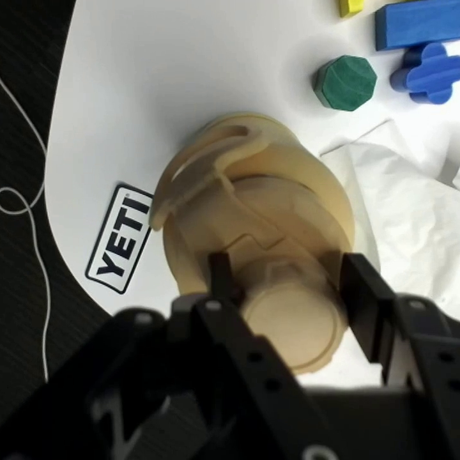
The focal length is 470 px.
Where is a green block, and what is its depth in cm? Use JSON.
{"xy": [346, 83], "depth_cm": 34.4}
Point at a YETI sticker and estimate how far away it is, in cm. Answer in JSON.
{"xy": [120, 237], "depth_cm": 44.1}
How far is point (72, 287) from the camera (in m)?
1.403
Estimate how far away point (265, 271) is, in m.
0.158
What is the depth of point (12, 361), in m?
1.503
